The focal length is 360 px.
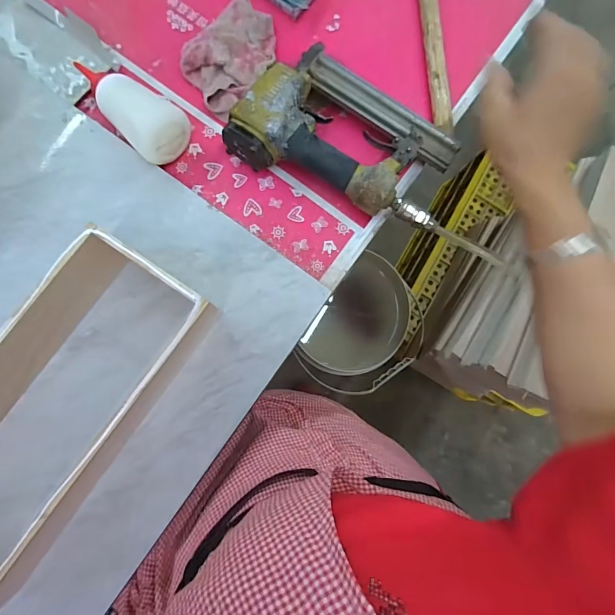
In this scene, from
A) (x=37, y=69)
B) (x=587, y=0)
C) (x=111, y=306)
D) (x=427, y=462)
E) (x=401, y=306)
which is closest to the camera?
(x=111, y=306)

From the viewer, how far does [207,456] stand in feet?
1.279

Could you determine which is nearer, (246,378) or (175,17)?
(246,378)

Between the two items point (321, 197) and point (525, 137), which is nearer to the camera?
point (525, 137)

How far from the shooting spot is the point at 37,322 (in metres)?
0.331

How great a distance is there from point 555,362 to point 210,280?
1.124 ft

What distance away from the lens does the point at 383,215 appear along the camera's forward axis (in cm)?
43.9

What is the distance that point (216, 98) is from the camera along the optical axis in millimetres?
431

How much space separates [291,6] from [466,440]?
1.122 m

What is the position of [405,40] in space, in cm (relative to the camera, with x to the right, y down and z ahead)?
(12.7, -34.6, 47.1)

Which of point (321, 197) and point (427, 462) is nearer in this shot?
point (321, 197)

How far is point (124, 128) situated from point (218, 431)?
0.343 meters

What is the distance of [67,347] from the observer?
0.385 m

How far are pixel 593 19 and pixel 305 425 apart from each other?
71.55 inches

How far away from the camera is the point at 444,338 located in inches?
24.30

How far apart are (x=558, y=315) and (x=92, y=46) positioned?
59.2 cm

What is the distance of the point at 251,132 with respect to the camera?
382 millimetres

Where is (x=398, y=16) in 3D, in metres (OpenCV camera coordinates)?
(0.119, -0.381, 0.477)

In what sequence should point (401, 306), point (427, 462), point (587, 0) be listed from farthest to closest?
point (587, 0), point (427, 462), point (401, 306)

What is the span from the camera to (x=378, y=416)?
1072mm

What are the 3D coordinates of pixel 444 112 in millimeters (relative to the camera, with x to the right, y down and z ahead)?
(168, -239, 445)

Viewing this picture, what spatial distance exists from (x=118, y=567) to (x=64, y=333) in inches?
9.66

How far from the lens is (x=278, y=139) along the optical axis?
0.390 m
